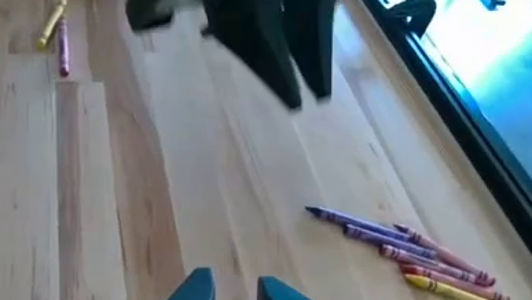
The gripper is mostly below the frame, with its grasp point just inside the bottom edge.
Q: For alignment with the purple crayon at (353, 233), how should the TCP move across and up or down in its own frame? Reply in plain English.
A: The gripper should go 11.4 centimeters right and 9.0 centimeters down.
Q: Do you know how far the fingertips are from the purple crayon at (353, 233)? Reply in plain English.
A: 28.8 centimeters from the fingertips.
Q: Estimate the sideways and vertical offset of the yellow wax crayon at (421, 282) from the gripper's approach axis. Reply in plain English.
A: It's 16.3 centimeters right and 12.0 centimeters down.
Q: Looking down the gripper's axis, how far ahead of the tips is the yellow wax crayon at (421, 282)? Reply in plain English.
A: About 21.9 centimeters, forward only.
